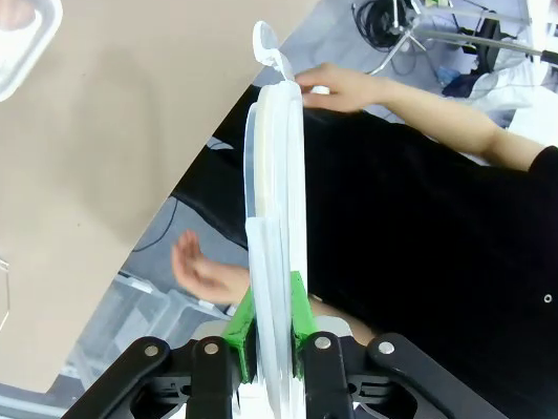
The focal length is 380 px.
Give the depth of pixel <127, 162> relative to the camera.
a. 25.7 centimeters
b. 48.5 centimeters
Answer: b.
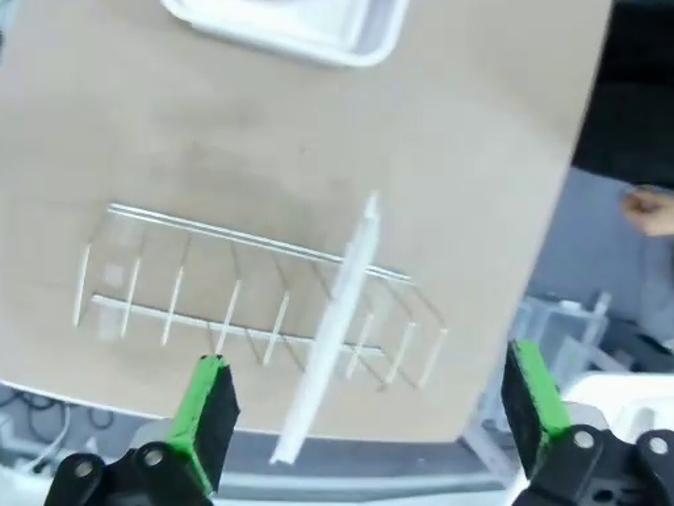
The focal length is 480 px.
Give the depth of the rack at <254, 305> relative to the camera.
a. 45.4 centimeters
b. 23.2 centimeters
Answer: a.
